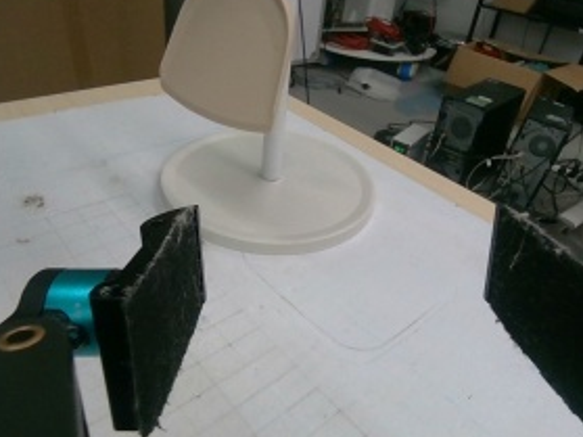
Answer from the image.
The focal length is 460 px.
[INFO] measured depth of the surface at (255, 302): 32.9 centimeters.
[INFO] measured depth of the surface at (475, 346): 31.5 centimeters.
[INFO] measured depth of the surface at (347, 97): 251.7 centimeters.
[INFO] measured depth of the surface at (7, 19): 151.4 centimeters.
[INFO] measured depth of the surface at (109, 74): 180.3 centimeters.
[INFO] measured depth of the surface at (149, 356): 7.7 centimeters.
